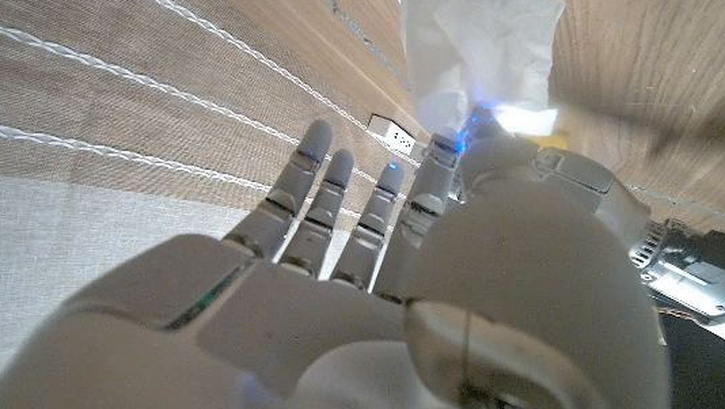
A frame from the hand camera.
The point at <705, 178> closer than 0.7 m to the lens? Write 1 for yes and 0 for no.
1
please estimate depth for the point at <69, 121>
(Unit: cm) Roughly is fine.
40 cm
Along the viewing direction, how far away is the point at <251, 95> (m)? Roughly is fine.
0.55 m
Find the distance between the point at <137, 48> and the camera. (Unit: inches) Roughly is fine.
17 in
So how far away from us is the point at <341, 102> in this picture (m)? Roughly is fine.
0.68 m
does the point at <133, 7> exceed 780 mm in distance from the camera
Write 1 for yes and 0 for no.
0
